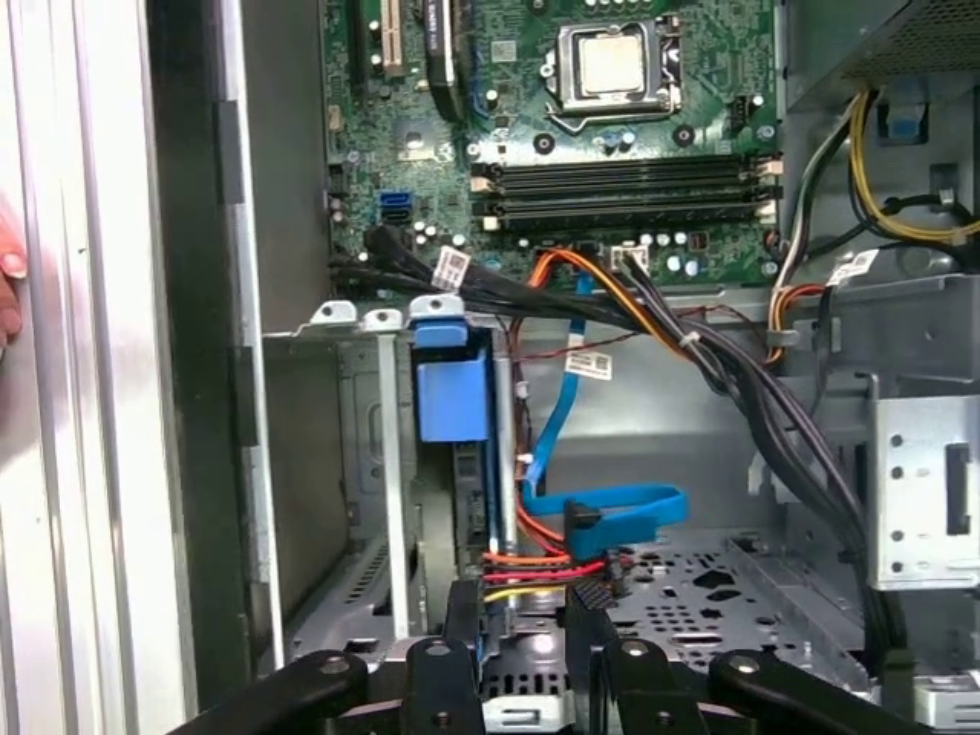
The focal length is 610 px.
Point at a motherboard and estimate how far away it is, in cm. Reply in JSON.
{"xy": [501, 129], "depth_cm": 33.2}
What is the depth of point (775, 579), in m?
0.303
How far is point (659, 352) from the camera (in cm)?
35.2
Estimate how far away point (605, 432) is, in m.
0.356
